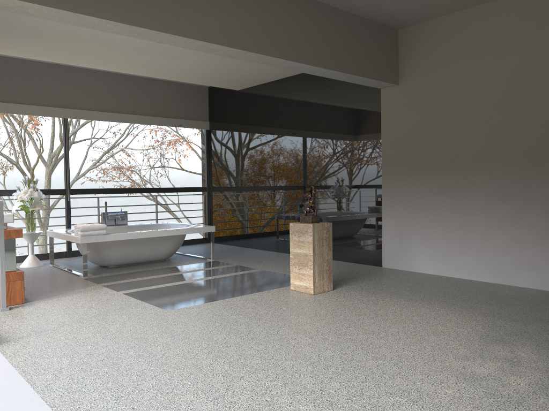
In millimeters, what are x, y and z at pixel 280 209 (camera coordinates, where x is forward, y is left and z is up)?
(7646, -99, -141)

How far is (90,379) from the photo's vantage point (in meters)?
2.68

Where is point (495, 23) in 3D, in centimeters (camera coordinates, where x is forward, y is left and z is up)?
(501, -233, 187)

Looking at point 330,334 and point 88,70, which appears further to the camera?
point 88,70

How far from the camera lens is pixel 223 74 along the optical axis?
7214 millimetres

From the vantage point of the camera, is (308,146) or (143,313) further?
(308,146)

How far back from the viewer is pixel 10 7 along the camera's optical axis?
322cm

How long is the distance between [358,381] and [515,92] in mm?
3700

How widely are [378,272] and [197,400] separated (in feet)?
12.6

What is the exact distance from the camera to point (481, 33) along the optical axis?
5.12 meters

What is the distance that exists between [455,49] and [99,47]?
4161 mm

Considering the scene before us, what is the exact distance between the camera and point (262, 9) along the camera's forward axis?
4.46 m

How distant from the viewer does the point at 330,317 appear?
388cm

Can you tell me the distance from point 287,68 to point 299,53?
0.27 meters

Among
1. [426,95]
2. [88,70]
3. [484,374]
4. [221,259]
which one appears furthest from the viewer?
[88,70]

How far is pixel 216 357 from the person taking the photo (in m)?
3.00

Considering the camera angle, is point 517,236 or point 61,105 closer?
point 517,236

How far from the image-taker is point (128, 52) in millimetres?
5975

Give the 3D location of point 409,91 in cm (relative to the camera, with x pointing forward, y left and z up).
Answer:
(581, -165, 134)

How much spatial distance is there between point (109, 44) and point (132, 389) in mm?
4371

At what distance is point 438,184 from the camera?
18.2 ft

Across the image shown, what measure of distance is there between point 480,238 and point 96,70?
6.24 metres

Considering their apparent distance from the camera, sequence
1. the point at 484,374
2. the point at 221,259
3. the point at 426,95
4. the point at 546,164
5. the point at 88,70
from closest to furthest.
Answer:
the point at 484,374, the point at 546,164, the point at 426,95, the point at 221,259, the point at 88,70
